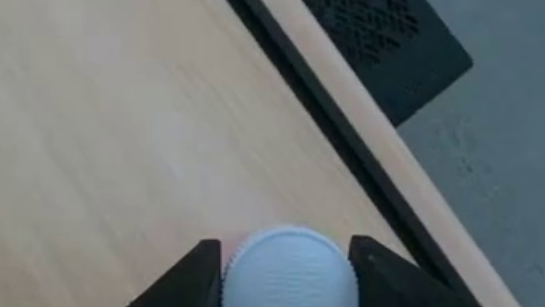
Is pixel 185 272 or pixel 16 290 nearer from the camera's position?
pixel 185 272

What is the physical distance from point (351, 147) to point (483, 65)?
1.13 metres

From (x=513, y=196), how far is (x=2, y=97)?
121.4cm

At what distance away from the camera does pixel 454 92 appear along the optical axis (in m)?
1.22

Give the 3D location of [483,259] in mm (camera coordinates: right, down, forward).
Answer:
(98, 50, 251)

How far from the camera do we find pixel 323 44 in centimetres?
25.1

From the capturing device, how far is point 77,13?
0.19 m

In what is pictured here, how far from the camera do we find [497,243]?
1179 millimetres

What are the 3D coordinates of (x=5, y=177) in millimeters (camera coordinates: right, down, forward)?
(-92, 8, 174)

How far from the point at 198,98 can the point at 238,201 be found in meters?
0.04

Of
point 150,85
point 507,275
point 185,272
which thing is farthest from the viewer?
point 507,275

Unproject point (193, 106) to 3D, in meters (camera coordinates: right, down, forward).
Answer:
(-0.029, -0.017, 0.192)

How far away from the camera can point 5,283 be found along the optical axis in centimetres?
16.8

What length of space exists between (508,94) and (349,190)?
1.18 m

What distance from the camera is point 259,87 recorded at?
0.20 m

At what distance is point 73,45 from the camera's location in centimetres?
18.7

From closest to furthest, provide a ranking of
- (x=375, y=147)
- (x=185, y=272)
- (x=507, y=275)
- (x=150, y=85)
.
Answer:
(x=185, y=272)
(x=150, y=85)
(x=375, y=147)
(x=507, y=275)

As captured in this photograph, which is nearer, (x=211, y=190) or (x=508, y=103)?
(x=211, y=190)

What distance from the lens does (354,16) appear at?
57.3 cm

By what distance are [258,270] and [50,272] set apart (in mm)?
109

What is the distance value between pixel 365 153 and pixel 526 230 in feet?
3.64

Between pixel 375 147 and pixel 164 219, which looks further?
pixel 375 147

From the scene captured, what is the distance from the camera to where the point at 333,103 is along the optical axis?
0.784 ft
